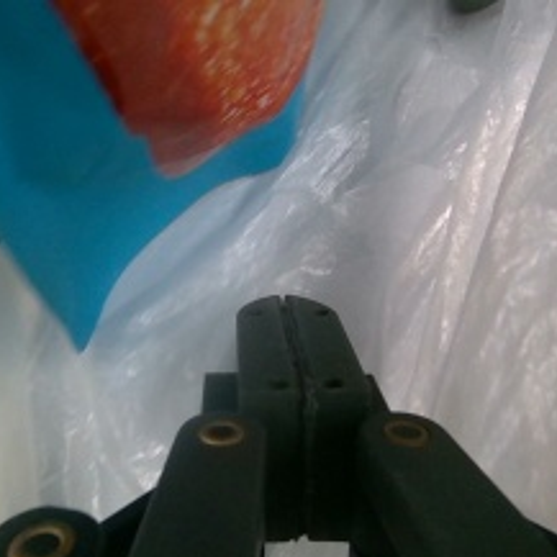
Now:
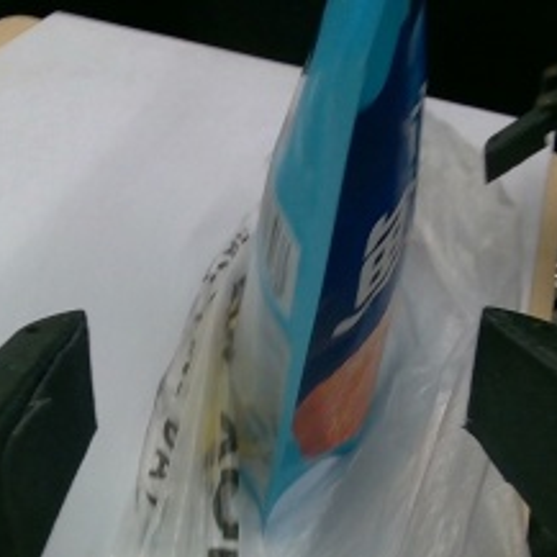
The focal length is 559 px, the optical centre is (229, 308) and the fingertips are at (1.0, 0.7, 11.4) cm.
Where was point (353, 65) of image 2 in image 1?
out of view
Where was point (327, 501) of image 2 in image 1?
[247, 268]
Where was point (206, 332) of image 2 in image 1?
out of view
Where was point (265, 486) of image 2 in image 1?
[54, 236]
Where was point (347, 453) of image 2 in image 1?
[271, 168]
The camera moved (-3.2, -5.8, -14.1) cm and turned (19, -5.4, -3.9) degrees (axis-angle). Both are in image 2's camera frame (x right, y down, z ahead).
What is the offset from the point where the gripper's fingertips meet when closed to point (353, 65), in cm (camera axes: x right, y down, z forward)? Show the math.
Same point in image 1: out of view, so can't triangulate
Depth by eye ≈ 11.4 cm
Right of the camera = (x - centre x) × depth / focal length = (353 - 229) × 11.4 / 559 = 2.5 cm
Down from the camera = (y - centre y) × depth / focal length = (65 - 308) × 11.4 / 559 = -5.0 cm
From the fingertips = (right, down, depth) - fingertips = (2.5, -5.0, 11.4) - (1.0, 0.7, 11.4) = (1.5, -5.7, 0.0) cm
Would the fingertips close on that exact spot? no
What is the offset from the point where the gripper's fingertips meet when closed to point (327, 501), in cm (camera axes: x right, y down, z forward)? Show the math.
Same point in image 1: (247, 268)
Lens distortion: small
Without the rotation = (247, 268) rotated by (-19, 5.4, 3.9) degrees = (298, 461)
Parallax in y = 461 - 501 = -40 px
Pixels from centre = 461 - 308 = 153 px
Depth = (focal length × move down - pixels from centre × move ahead) / parallax = (559 × (-5.8) - 153 × (-14.1)) / (-40) = (-3242.2 - (-2157.3)) / (-40) = -1084.9 / (-40) = 27.1 cm
Right of the camera = (x - centre x) × depth / focal length = (327 - 229) × 27.1 / 559 = 4.8 cm
Down from the camera = (y - centre y) × depth / focal length = (501 - 308) × 27.1 / 559 = 9.4 cm
From the fingertips = (right, down, depth) - fingertips = (4.8, 9.4, 27.1) - (1.0, 0.7, 11.4) = (3.8, 8.7, 15.7) cm
Would the fingertips close on that exact spot? no
